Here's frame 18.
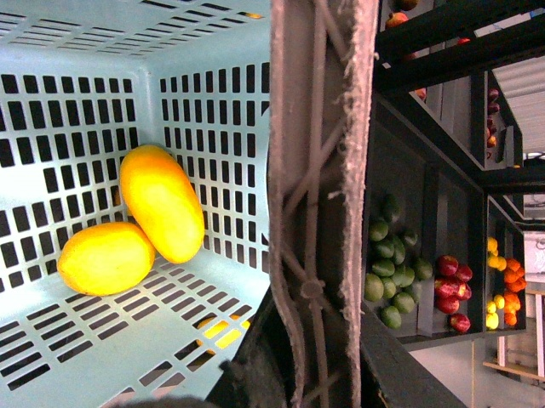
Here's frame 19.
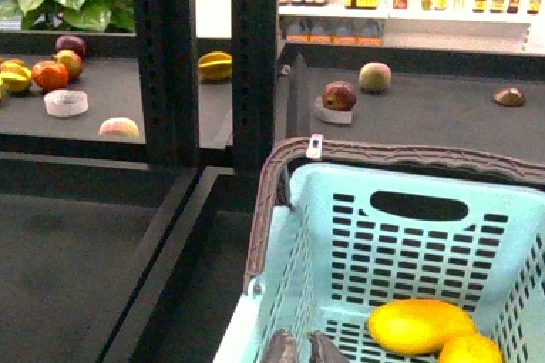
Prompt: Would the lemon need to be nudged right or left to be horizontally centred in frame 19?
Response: left

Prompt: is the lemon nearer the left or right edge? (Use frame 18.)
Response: left

